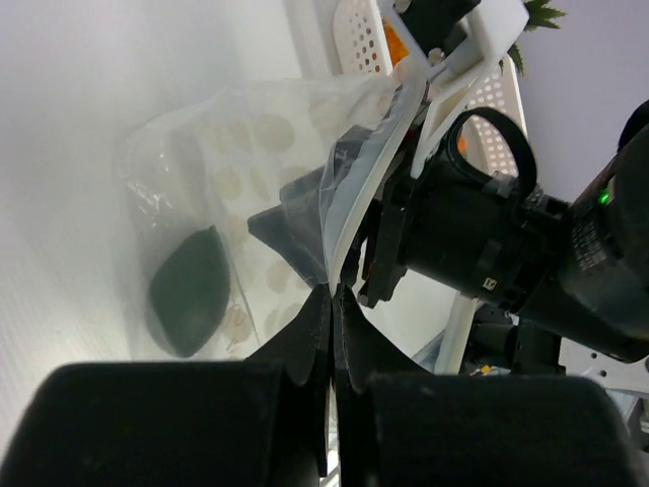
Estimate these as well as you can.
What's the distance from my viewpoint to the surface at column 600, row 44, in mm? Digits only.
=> 585
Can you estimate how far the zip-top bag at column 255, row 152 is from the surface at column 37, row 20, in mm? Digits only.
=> 180
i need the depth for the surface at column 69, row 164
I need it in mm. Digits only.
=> 283
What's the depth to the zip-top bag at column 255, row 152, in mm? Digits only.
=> 373
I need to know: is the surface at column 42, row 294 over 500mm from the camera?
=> No.
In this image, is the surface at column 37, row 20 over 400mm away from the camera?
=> No.
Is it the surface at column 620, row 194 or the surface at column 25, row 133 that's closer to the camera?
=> surface at column 620, row 194
